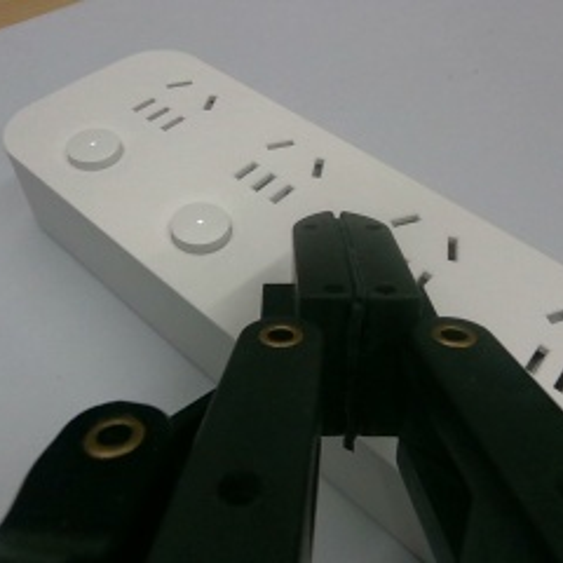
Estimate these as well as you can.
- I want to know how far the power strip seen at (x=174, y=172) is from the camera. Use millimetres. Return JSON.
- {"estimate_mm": 137}
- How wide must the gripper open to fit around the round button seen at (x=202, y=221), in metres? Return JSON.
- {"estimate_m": 0.015}
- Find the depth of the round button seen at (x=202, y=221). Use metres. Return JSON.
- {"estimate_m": 0.125}
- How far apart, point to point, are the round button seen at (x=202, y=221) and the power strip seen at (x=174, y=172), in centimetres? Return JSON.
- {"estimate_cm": 2.2}
